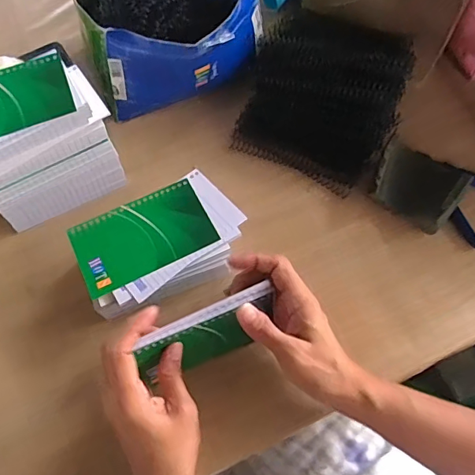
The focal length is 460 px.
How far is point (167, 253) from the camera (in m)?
0.43
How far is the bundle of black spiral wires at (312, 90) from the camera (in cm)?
50.6
